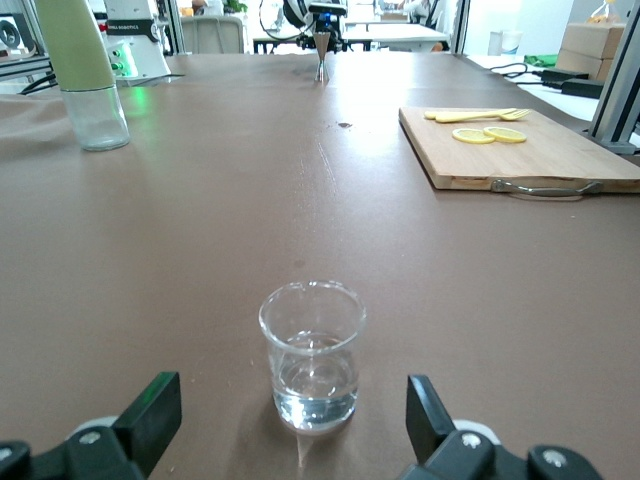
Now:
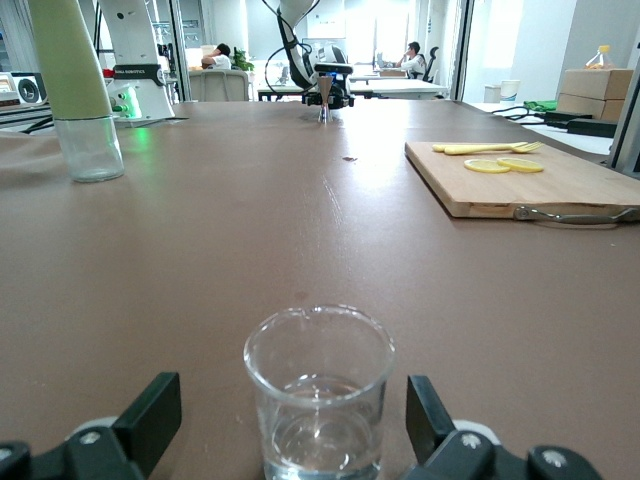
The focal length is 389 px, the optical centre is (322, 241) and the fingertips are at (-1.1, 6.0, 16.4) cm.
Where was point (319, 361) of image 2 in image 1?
[313, 320]
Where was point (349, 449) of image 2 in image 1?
[335, 383]
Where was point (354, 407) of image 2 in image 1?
[338, 353]
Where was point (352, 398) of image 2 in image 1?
[336, 348]
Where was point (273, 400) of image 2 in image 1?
[279, 350]
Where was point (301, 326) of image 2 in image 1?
[299, 296]
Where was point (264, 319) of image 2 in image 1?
[271, 291]
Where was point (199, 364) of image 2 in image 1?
[218, 321]
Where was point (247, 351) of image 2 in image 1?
[261, 316]
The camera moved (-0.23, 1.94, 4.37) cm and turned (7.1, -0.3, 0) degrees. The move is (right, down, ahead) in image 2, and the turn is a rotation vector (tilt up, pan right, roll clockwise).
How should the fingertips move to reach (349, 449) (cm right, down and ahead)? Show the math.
Same point in image 1: (335, 383)
Lens distortion: small
Without the rotation = (335, 383) rotated by (-7.1, 0.3, 0) degrees = (338, 441)
Disparity in x = 338 - 349 = -11 px
Pixels from centre = 338 - 322 = 16 px
Depth = (focal length * move right - pixels from centre * move ahead) / disparity = (389 * (-0.23) - 16 * 4.37) / (-11) = (-89.47 - 69.92) / (-11) = -159.39 / (-11) = 14.5 cm
Right of the camera = (x - centre x) * depth / focal length = (349 - 322) * 14.5 / 389 = 1.0 cm
Down from the camera = (y - centre y) * depth / focal length = (449 - 241) * 14.5 / 389 = 7.8 cm
From the fingertips = (right, down, depth) - fingertips = (1.0, 7.8, 14.5) - (-1.1, 6.0, 16.4) = (2.1, 1.8, -1.9) cm
If I closed now, would that point be between the fingertips? maybe
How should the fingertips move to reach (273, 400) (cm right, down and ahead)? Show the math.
Same point in image 1: (279, 350)
Lens distortion: small
Without the rotation = (279, 350) rotated by (-7.1, 0.3, 0) degrees = (279, 404)
Disparity in x = 279 - 273 = 6 px, too small to triangulate
Estimated depth: about 16.0 cm
Right of the camera = (x - centre x) * depth / focal length = (273 - 322) * 16.0 / 389 = -2.0 cm
Down from the camera = (y - centre y) * depth / focal length = (400 - 241) * 16.0 / 389 = 6.5 cm
From the fingertips = (right, down, depth) - fingertips = (-2.0, 6.5, 16.0) - (-1.1, 6.0, 16.4) = (-0.9, 0.5, -0.4) cm
If I closed now, would that point be between the fingertips? yes
